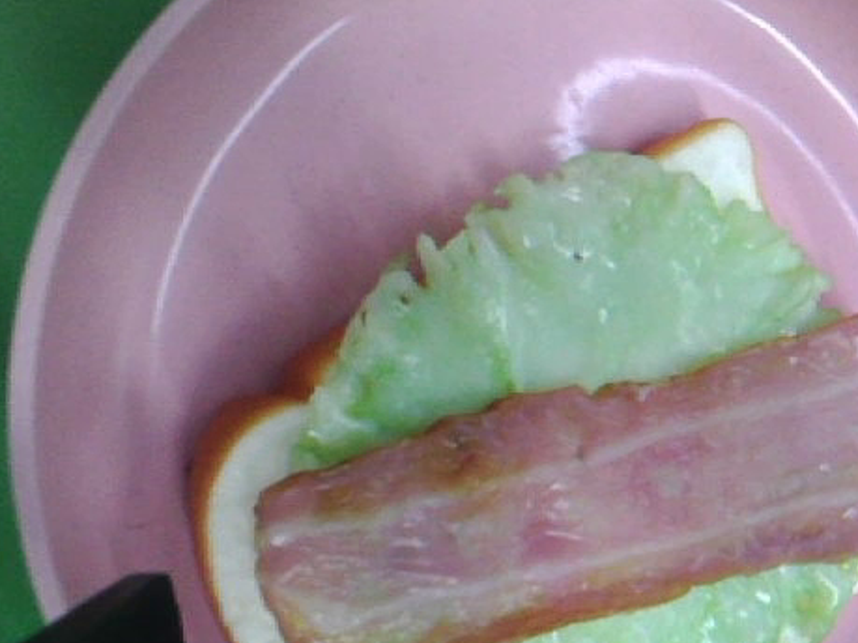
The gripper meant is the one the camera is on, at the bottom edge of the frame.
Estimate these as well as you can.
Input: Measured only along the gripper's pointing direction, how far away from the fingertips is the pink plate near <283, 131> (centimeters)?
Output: 7.1 centimeters
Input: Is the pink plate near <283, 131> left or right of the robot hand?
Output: Left
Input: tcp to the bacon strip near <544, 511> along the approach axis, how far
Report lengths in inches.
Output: 1.9 inches
